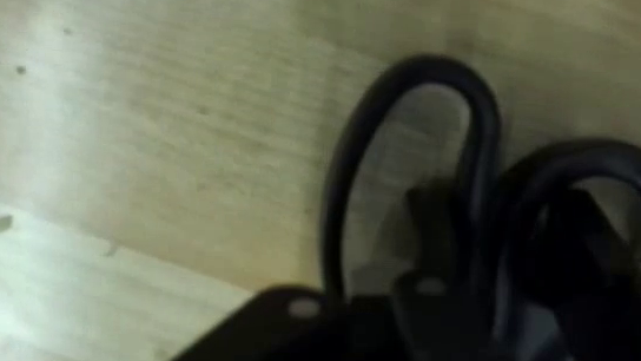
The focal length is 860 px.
[request] Tell me how far it is between the surface at (425, 17) and the scissors at (488, 136). In inches, please. Just the number.
[reply] 1.0
[request] Camera distance of the surface at (277, 230)? In inches, please. Just the number.
[reply] 7.0
[request] From the camera, how far is the scissors at (488, 136)? In inches, please. Just the number.
[reply] 6.4
